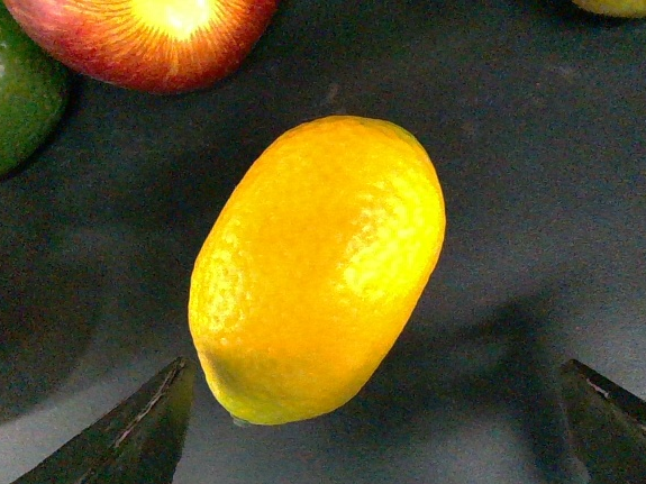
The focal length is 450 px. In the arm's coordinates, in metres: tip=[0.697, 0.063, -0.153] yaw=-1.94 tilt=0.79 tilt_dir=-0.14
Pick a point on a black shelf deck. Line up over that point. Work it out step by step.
Black shelf deck: pixel (515, 169)
Spot straight below the gripper: (370, 375)
Gap right in the image ≈ 0.041 m
Gap up in the image ≈ 0.061 m
Image right, in the arm's axes = (cos(yaw), sin(yaw)) = (cos(-1.94), sin(-1.94)) = (-0.361, -0.933)
Image up, in the arm's axes = (-sin(yaw), cos(yaw)) = (0.933, -0.361)
Move = gap right × image right + gap up × image up = 0.041 × (-0.361, -0.933) + 0.061 × (0.933, -0.361) = (0.042, -0.060) m
New position = tip + move = (0.697, 0.063) + (0.042, -0.060) = (0.739, 0.003) m
Length of the move = √(0.042² + (-0.060)²) = 0.073 m
Already lined up (within 0.02 m)? 0.073 ≥ 0.02, so no
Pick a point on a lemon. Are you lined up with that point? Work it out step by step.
Lemon: pixel (318, 271)
Spot straight below the gripper: (370, 375)
Gap right in the image ≈ -0.008 m
Gap up in the image ≈ 0.020 m
Image right, in the arm's axes = (cos(yaw), sin(yaw)) = (cos(-1.94), sin(-1.94)) = (-0.361, -0.933)
Image up, in the arm's axes = (-sin(yaw), cos(yaw)) = (0.933, -0.361)
Move = gap right × image right + gap up × image up = -0.008 × (-0.361, -0.933) + 0.020 × (0.933, -0.361) = (0.022, 0.000) m
New position = tip + move = (0.697, 0.063) + (0.022, 0.000) = (0.719, 0.063) m
Length of the move = √(0.022² + 0.000²) = 0.022 m
Lined up (within 0.02 m)? 0.022 ≥ 0.02, so no
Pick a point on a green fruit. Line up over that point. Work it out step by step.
Green fruit: pixel (9, 101)
Spot straight below the gripper: (370, 375)
Gap right in the image ≈ -0.101 m
Gap up in the image ≈ 0.075 m
Image right, in the arm's axes = (cos(yaw), sin(yaw)) = (cos(-1.94), sin(-1.94)) = (-0.361, -0.933)
Image up, in the arm's axes = (-sin(yaw), cos(yaw)) = (0.933, -0.361)
Move = gap right × image right + gap up × image up = -0.101 × (-0.361, -0.933) + 0.075 × (0.933, -0.361) = (0.106, 0.067) m
New position = tip + move = (0.697, 0.063) + (0.106, 0.067) = (0.803, 0.130) m
Length of the move = √(0.106² + 0.067²) = 0.125 m
Already lined up (within 0.02 m)? 0.125 ≥ 0.02, so no
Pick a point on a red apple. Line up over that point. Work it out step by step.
Red apple: pixel (145, 38)
Spot straight below the gripper: (370, 375)
Gap right in the image ≈ -0.050 m
Gap up in the image ≈ 0.078 m
Image right, in the arm's axes = (cos(yaw), sin(yaw)) = (cos(-1.94), sin(-1.94)) = (-0.361, -0.933)
Image up, in the arm's axes = (-sin(yaw), cos(yaw)) = (0.933, -0.361)
Move = gap right × image right + gap up × image up = -0.050 × (-0.361, -0.933) + 0.078 × (0.933, -0.361) = (0.091, 0.018) m
New position = tip + move = (0.697, 0.063) + (0.091, 0.018) = (0.788, 0.081) m
Length of the move = √(0.091² + 0.018²) = 0.093 m
Already lined up (within 0.02 m)? 0.093 ≥ 0.02, so no
